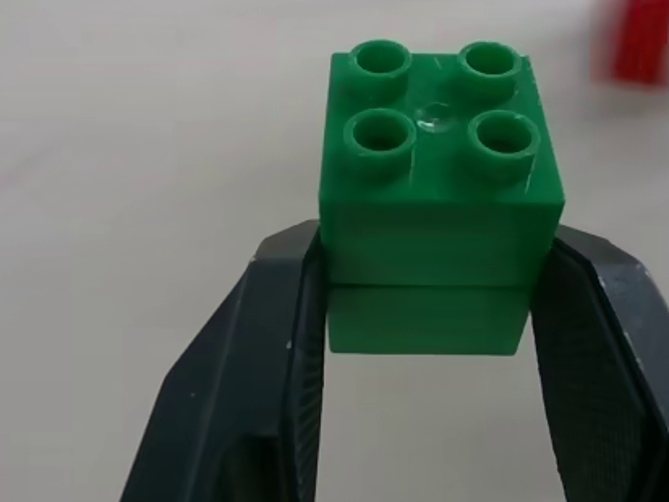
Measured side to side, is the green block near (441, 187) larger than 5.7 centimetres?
No.
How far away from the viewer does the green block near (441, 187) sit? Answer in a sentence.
The green block near (441, 187) sits about 8.3 centimetres away.
